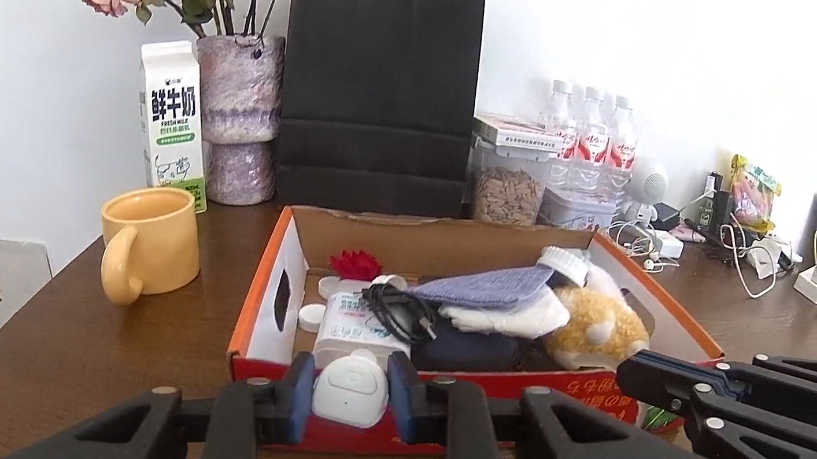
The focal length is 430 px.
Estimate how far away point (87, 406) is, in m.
0.24
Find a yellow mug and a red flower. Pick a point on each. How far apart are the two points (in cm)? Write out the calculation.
Yellow mug: at (150, 226), depth ≈ 34.9 cm
Red flower: at (355, 265), depth ≈ 38.4 cm
Difference across the image ≈ 18.3 cm
Depth difference = 38.4 − 34.9 = 3.5 cm
Total distance = √(difference across the image² + depth difference²) = √(18.3² + 3.5²) = 18.6 cm
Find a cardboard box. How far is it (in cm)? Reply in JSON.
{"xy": [410, 247], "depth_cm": 42.2}
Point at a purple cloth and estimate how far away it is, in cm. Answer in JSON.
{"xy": [500, 293], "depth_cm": 28.1}
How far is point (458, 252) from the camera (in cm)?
42.5
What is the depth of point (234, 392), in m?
0.09
